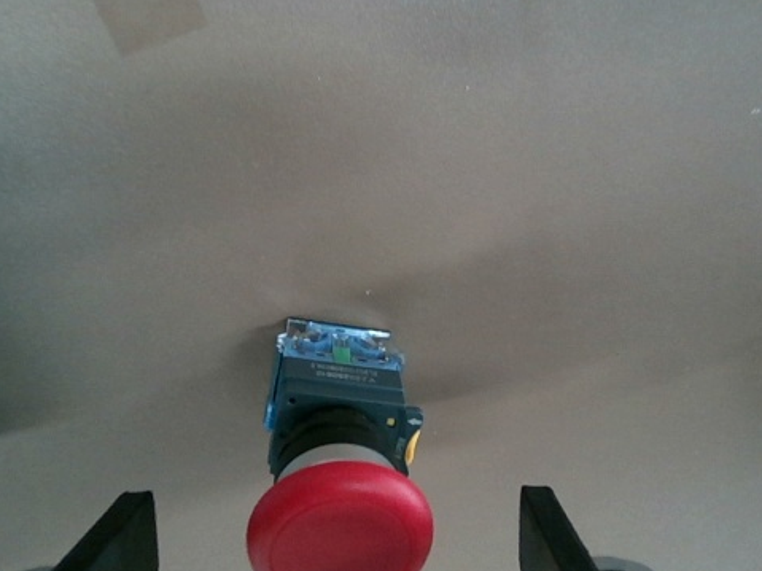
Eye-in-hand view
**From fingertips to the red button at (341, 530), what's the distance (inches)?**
1.4 inches

